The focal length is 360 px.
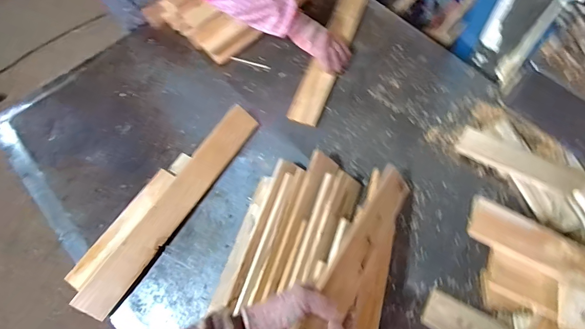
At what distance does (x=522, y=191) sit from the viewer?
0.74 m

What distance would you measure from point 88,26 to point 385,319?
2089mm

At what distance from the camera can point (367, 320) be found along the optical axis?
2.077ft

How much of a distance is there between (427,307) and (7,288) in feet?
5.17

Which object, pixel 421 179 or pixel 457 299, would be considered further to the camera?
pixel 421 179

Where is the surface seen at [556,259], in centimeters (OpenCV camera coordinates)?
(44.9, 16.2, 57.6)

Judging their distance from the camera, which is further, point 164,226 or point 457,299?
point 164,226

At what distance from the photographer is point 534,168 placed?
74.6cm

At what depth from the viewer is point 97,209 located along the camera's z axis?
0.83m

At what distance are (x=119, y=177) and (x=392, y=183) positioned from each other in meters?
0.62

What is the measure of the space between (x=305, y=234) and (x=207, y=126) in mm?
369

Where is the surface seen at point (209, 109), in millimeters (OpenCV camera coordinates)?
(-202, -136, 900)

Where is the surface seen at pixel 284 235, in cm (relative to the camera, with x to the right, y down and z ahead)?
(-1.4, 14.2, 71.8)

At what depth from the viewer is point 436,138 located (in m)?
0.82

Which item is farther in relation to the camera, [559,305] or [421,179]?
[421,179]

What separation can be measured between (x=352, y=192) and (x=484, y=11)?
0.51 meters

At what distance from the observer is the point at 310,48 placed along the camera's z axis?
0.87 m

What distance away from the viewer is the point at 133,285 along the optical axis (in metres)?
0.75

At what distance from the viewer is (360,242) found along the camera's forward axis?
623 mm

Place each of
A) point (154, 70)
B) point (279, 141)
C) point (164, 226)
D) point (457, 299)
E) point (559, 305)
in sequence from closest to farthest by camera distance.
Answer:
point (559, 305)
point (457, 299)
point (164, 226)
point (279, 141)
point (154, 70)

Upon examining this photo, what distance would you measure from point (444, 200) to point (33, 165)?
958mm

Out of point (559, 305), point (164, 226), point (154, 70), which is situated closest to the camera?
point (559, 305)

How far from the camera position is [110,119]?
0.92 m
